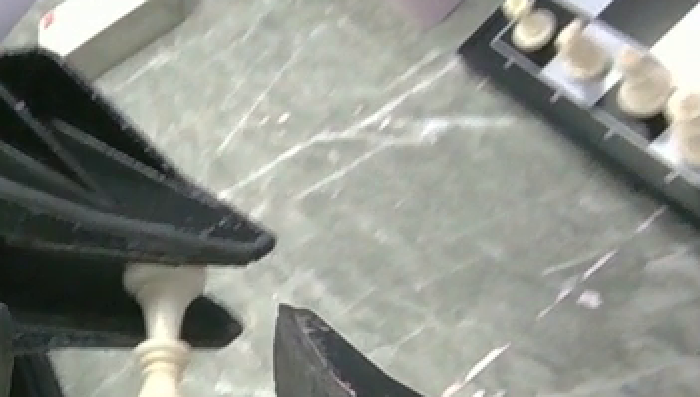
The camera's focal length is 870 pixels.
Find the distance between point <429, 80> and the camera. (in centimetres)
47.0 cm.
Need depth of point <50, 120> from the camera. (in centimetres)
20.1 cm.
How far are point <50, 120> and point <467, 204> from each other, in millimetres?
261 mm.
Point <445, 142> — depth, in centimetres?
44.9 cm.
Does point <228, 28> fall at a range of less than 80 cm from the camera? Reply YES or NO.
YES.
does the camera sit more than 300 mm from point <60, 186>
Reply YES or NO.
NO.
